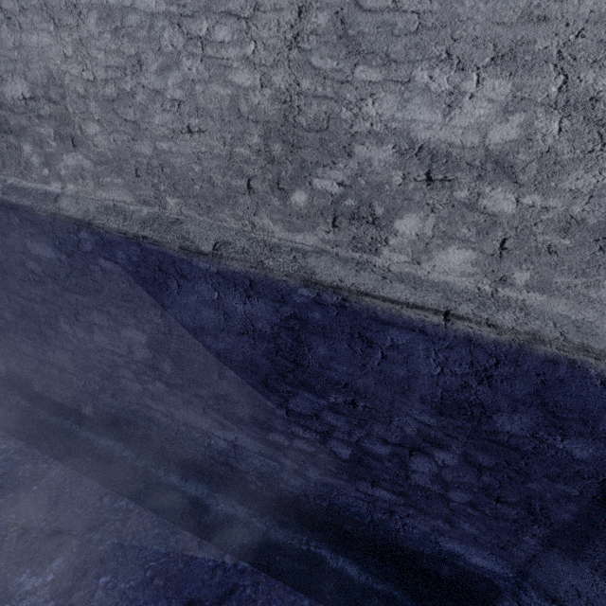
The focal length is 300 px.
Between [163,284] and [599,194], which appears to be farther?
[163,284]

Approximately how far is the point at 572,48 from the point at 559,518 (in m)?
2.73

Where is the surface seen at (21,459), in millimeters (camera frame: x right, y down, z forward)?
(-2782, 1548, 2992)

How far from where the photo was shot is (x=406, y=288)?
189 centimetres

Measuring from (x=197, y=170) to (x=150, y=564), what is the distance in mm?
3084

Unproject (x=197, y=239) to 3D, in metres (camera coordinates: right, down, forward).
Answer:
(-0.78, -0.47, 2.25)

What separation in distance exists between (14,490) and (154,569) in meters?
1.53

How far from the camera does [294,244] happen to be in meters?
2.12

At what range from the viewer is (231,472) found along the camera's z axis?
2.91 m

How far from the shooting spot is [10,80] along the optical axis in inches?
97.2

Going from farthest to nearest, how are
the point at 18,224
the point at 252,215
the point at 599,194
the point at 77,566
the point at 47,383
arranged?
the point at 47,383, the point at 18,224, the point at 77,566, the point at 252,215, the point at 599,194

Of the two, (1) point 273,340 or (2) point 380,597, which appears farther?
(2) point 380,597

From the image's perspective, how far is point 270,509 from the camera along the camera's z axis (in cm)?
287

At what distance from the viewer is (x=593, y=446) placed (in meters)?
1.77

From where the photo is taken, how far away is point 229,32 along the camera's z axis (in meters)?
1.81

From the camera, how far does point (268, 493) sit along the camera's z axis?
284 centimetres

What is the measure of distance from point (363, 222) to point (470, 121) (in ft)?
2.41

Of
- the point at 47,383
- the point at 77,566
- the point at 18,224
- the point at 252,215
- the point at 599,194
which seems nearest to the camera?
the point at 599,194

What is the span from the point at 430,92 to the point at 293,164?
841 millimetres

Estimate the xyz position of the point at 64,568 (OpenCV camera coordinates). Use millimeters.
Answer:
(-1817, 2027, 2312)

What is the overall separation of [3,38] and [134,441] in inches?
145

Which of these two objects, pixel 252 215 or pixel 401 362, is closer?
pixel 401 362

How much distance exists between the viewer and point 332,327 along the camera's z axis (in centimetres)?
205
